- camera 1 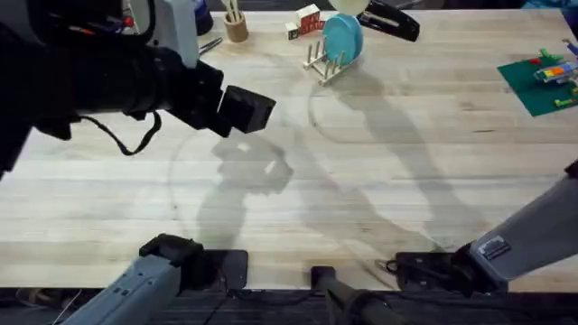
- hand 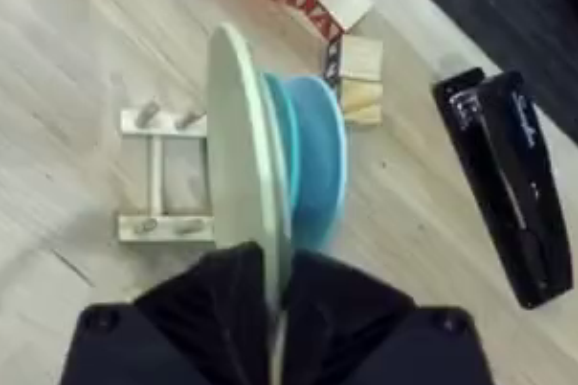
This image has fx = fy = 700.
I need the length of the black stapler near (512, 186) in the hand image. 7 inches.
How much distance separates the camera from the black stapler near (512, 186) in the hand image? 20 inches.
